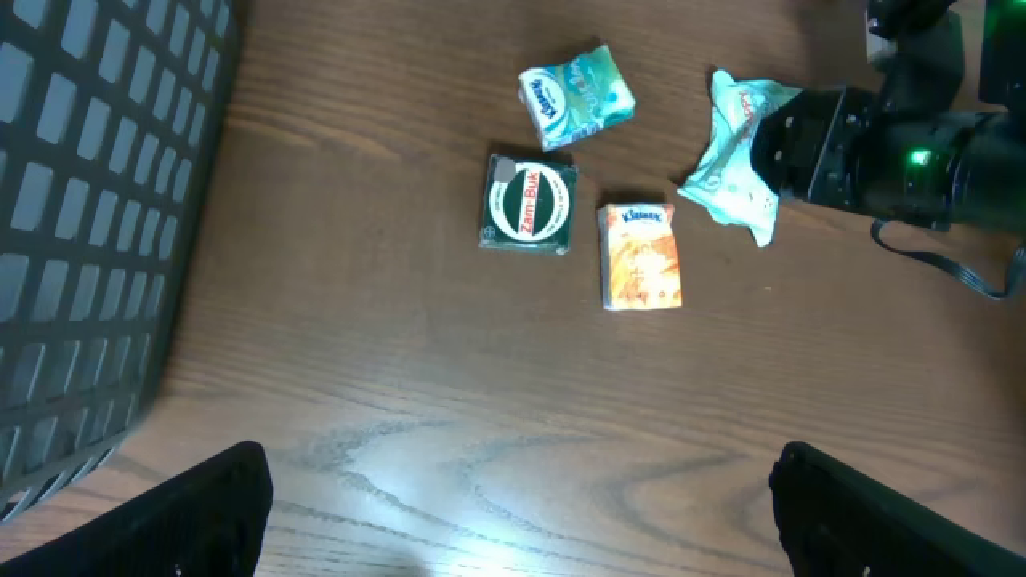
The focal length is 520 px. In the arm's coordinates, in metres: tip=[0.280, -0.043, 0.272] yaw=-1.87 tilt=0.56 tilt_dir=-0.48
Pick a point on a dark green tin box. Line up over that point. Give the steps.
Dark green tin box: at (529, 204)
Going straight down, the gripper lands at: (470, 373)
Error right in the picture ~ 0.037 m
Error up in the picture ~ 0.118 m
Picture right, in the arm's axes = (cos(yaw), sin(yaw)) = (cos(-1.87), sin(-1.87)) = (-0.295, -0.956)
Picture up, in the arm's axes = (-sin(yaw), cos(yaw)) = (0.956, -0.295)
Move = error right * picture right + error up * picture up = 0.037 * (-0.295, -0.956) + 0.118 * (0.956, -0.295) = (0.102, -0.070) m
New position = tip + move = (0.280, -0.043) + (0.102, -0.070) = (0.382, -0.113) m
Distance to move = sqrt(0.102**2 + (-0.070)**2) = 0.124 m
Lined up before moving (within 0.02 m)? 0.124 >= 0.02, so no
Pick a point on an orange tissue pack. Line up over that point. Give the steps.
Orange tissue pack: at (643, 255)
Going straight down, the gripper lands at: (470, 373)
Error right in the picture ~ 0.115 m
Error up in the picture ~ 0.082 m
Picture right, in the arm's axes = (cos(yaw), sin(yaw)) = (cos(-1.87), sin(-1.87)) = (-0.295, -0.956)
Picture up, in the arm's axes = (-sin(yaw), cos(yaw)) = (0.956, -0.295)
Move = error right * picture right + error up * picture up = 0.115 * (-0.295, -0.956) + 0.082 * (0.956, -0.295) = (0.044, -0.134) m
New position = tip + move = (0.280, -0.043) + (0.044, -0.134) = (0.324, -0.177) m
Distance to move = sqrt(0.044**2 + (-0.134)**2) = 0.141 m
Lined up before moving (within 0.02 m)? 0.141 >= 0.02, so no
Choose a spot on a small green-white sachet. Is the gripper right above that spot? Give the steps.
Small green-white sachet: at (738, 156)
Going straight down, the gripper lands at: (470, 373)
Error right in the picture ~ 0.192 m
Error up in the picture ~ 0.161 m
Picture right, in the arm's axes = (cos(yaw), sin(yaw)) = (cos(-1.87), sin(-1.87)) = (-0.295, -0.956)
Picture up, in the arm's axes = (-sin(yaw), cos(yaw)) = (0.956, -0.295)
Move = error right * picture right + error up * picture up = 0.192 * (-0.295, -0.956) + 0.161 * (0.956, -0.295) = (0.097, -0.231) m
New position = tip + move = (0.280, -0.043) + (0.097, -0.231) = (0.377, -0.274) m
Distance to move = sqrt(0.097**2 + (-0.231)**2) = 0.251 m
Lined up (within 0.02 m)? 0.251 >= 0.02, so no
